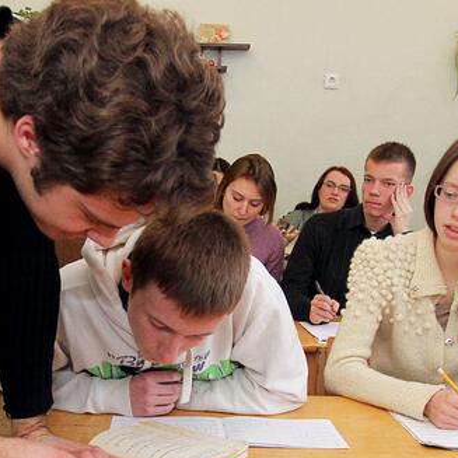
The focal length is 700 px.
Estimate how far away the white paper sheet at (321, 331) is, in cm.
238.4
